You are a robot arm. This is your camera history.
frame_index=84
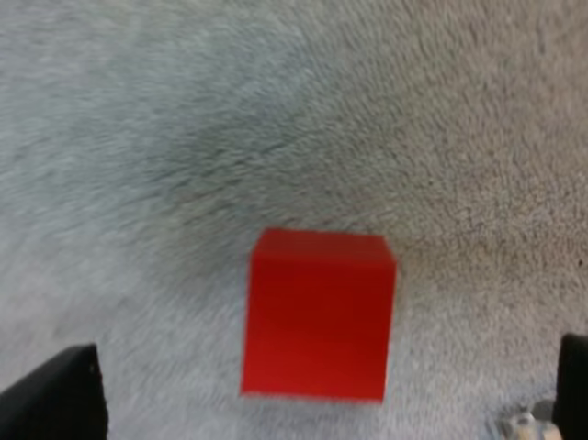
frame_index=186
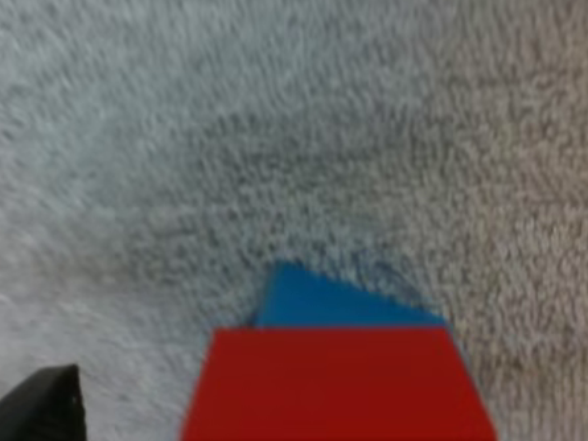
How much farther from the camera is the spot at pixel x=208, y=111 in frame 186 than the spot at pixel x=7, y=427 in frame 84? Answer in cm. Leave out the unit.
9.5
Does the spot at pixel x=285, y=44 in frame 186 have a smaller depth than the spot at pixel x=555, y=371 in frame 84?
yes
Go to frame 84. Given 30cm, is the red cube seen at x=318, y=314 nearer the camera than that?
yes
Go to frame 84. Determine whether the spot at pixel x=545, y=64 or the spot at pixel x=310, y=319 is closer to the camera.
spot at pixel x=310, y=319
